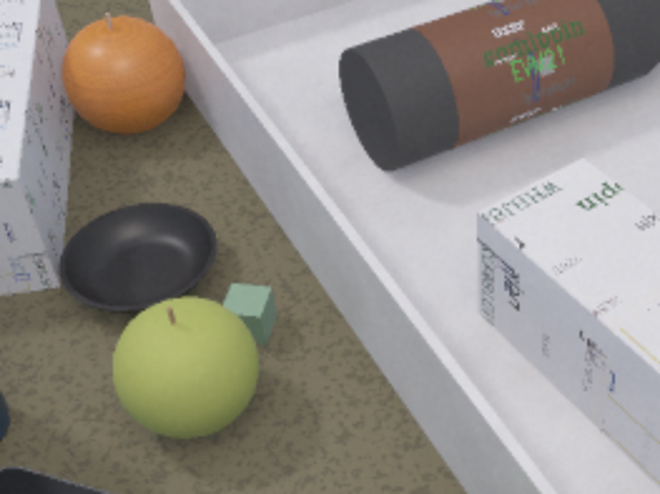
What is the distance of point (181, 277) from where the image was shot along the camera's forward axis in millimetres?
630

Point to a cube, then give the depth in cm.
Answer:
(254,309), 58.2 cm

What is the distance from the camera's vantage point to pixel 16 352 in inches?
23.91

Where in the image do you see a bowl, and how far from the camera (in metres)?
(139,257), 0.645 metres

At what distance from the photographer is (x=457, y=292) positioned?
601mm

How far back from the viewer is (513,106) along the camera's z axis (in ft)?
2.15

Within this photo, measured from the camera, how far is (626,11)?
2.187 ft

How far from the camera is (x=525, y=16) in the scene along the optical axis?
65.5 centimetres
